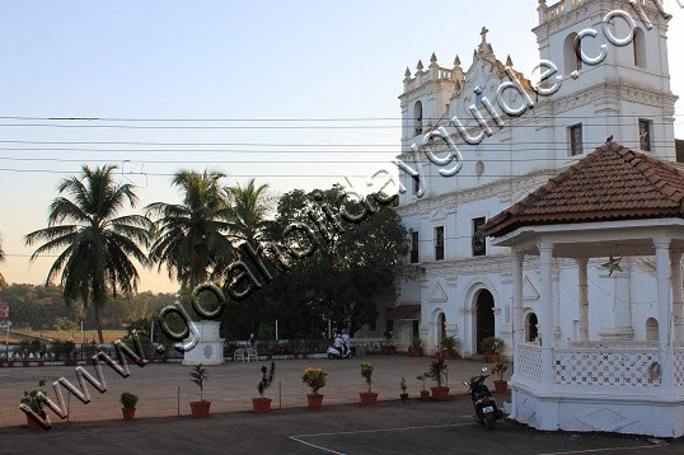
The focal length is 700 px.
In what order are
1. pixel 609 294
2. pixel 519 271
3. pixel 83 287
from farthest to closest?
1. pixel 83 287
2. pixel 609 294
3. pixel 519 271

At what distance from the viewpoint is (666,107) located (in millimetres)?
29921

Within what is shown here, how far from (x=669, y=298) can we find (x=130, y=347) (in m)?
27.4

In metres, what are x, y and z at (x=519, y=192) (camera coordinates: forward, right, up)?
(32.89, 8.44, 1.66)

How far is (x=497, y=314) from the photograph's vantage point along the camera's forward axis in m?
33.5

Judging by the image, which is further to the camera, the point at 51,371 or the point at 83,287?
the point at 83,287

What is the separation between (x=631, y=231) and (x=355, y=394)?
983 cm

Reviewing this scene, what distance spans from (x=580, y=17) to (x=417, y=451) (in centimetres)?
2439

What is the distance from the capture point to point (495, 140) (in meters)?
34.7

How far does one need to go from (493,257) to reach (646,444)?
75.0 feet

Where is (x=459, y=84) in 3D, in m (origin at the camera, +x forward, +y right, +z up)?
(39.02, 6.64, 8.07)

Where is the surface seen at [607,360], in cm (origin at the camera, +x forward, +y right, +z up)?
(1226, 469, -235)

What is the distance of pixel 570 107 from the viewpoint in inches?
1195

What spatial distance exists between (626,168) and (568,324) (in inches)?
653

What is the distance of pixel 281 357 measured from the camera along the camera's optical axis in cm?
3608

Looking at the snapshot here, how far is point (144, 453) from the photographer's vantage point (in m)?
11.1

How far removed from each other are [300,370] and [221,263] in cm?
824

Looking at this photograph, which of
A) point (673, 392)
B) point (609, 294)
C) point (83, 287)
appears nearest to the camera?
point (673, 392)

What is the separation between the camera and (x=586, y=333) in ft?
53.0

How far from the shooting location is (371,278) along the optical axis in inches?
1544

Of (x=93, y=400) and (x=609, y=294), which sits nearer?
(x=93, y=400)

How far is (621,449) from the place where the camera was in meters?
10.9

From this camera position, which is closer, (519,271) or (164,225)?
(519,271)
